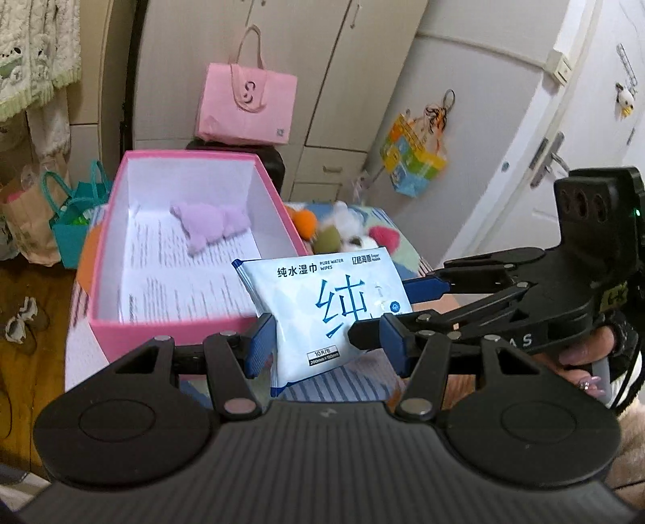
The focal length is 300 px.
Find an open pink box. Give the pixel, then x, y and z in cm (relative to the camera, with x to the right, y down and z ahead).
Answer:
(194,327), at (-9.7, 5.8, 20.3)

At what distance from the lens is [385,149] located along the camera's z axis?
1156 mm

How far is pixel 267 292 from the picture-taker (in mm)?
172

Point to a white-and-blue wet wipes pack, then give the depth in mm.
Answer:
(323,290), 190 mm

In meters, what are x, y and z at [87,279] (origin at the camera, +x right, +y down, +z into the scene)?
(-0.304, 0.039, 0.295)

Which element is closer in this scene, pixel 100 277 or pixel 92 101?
pixel 100 277

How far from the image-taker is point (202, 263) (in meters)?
0.383

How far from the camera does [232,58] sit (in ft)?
2.786

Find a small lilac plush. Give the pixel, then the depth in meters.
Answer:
[210,225], 0.404 meters

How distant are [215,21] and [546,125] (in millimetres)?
1126

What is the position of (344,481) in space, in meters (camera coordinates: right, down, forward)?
(0.003, 0.038, 0.039)

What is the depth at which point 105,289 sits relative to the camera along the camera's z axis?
21.8 centimetres

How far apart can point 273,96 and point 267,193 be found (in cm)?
69.1

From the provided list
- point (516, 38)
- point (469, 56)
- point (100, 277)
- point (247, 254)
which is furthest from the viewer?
point (469, 56)

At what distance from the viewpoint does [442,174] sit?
100.8 centimetres

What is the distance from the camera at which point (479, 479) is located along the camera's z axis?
3.5 centimetres

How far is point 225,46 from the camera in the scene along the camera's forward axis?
0.808 meters

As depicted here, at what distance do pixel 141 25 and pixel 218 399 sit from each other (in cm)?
114.0

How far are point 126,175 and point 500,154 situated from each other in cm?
94.6

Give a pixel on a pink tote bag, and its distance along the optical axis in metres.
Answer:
(246, 104), 0.891 metres

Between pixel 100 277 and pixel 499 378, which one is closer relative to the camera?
pixel 499 378
